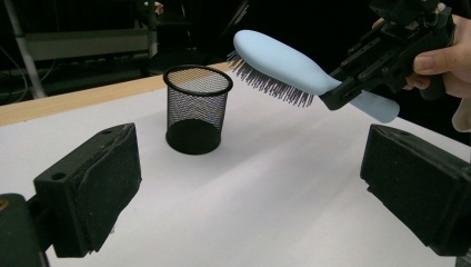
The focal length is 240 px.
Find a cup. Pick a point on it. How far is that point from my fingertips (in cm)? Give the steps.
Where the fingertips would meet: at (257, 147), depth ≈ 11.2 cm
Cup: at (198, 83), depth ≈ 35.9 cm
Ahead = object depth − fingertip depth = 35.9 − 11.2 = 24.7 cm
Right of the fingertips ≈ -6.4 cm
Down from the fingertips ≈ -8.0 cm
Straight-line distance = √(ahead² + right² + down²) = √(24.7² + (-6.4)² + (-8.0)²) = 26.7 cm
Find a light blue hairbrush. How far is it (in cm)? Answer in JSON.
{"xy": [276, 69], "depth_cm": 25.3}
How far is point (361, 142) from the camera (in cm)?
43.5
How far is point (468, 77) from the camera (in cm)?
25.2
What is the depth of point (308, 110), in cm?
50.7
